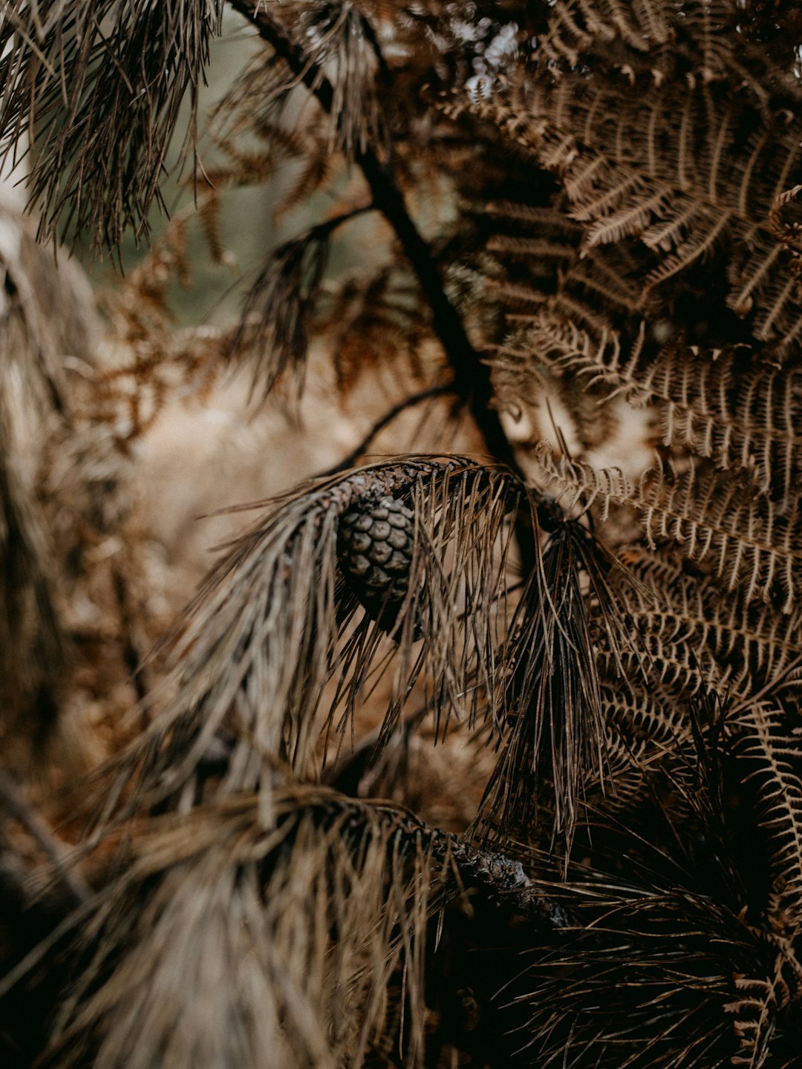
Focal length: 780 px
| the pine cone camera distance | 16 inches |
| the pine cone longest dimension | 3 inches |
